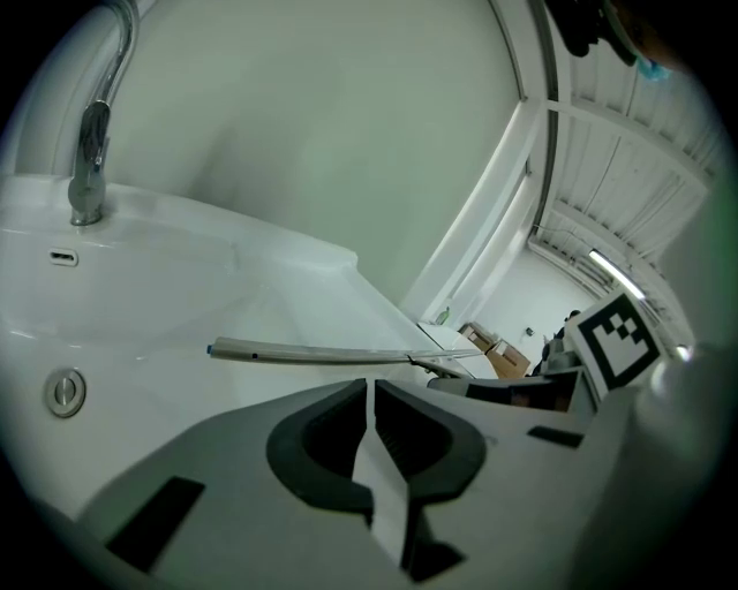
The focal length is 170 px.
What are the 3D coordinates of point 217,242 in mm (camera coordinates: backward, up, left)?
(-224, 86, 247)

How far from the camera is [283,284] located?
26.6 cm

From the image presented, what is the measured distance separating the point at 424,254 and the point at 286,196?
35.05 inches

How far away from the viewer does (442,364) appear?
0.163 meters

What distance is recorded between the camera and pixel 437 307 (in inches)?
50.81

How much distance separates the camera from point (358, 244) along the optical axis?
724 mm

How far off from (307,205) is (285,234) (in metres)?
0.245

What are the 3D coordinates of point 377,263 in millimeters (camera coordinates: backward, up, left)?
(-872, 163, -42)

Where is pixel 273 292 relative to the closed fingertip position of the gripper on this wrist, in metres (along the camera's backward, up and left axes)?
(-0.127, 0.058, 0.148)

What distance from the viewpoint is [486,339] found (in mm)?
2404

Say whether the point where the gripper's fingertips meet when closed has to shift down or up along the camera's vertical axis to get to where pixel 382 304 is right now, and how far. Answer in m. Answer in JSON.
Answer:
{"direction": "up", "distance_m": 0.034}

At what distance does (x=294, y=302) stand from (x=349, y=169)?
502 mm

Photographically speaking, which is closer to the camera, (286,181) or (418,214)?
(286,181)

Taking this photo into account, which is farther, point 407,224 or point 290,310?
point 407,224

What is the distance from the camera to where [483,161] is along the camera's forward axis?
2.858 ft

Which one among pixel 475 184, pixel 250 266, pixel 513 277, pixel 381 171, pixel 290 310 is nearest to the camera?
pixel 290 310

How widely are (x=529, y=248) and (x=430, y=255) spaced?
12.390 feet

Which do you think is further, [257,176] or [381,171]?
[381,171]

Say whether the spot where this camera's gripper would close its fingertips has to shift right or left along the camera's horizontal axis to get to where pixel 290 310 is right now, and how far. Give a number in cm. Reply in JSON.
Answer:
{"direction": "left", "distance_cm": 11.6}

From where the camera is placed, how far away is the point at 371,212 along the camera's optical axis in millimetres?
662

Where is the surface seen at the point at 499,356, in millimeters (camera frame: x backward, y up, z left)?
(-2199, -933, -1977)

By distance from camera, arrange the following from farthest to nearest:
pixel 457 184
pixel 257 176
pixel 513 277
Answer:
pixel 513 277, pixel 457 184, pixel 257 176

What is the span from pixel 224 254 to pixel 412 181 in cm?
75.4

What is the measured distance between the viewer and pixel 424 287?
3.958 ft

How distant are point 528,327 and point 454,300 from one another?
2.826 metres

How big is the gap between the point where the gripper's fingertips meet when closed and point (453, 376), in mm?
84

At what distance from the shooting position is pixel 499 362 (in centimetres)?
214.7
